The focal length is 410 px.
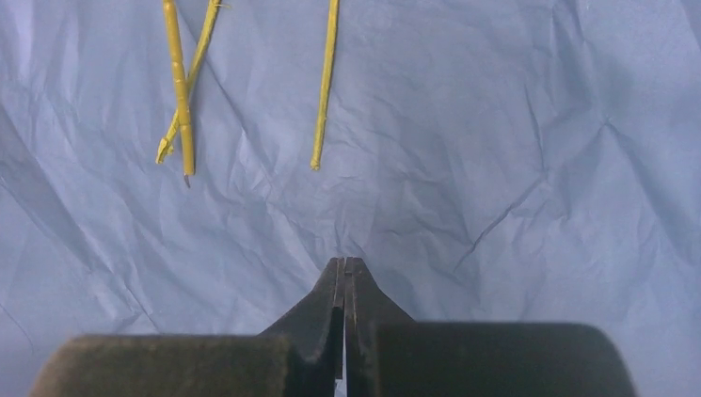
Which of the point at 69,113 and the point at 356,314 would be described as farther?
the point at 69,113

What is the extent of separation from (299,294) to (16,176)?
0.22m

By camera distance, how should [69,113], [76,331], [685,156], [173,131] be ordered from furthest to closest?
[76,331] → [69,113] → [173,131] → [685,156]

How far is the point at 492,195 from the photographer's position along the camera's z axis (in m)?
0.18

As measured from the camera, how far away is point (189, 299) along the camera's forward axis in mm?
259

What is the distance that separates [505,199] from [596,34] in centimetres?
7.3

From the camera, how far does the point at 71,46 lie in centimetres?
24.1

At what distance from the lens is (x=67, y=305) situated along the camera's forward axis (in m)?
0.29

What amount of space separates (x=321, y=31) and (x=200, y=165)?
0.10 metres

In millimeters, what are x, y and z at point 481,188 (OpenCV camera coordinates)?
(59, -4, 184)

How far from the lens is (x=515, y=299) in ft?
0.62

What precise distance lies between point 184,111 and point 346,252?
0.12m

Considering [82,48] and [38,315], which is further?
[38,315]

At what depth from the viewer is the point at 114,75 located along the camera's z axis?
0.777 ft

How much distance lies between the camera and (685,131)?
0.514 feet

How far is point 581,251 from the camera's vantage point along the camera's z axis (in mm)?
175

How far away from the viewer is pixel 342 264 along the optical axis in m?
0.13

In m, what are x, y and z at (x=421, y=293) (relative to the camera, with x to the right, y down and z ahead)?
(0.036, 0.049, 0.206)

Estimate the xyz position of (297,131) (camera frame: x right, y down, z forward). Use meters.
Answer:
(-0.027, -0.034, 0.209)

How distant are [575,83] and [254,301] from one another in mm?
200

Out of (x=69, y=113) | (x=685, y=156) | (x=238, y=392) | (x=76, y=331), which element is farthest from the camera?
(x=76, y=331)

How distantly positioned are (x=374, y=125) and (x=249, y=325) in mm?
145

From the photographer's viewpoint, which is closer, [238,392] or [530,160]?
[238,392]
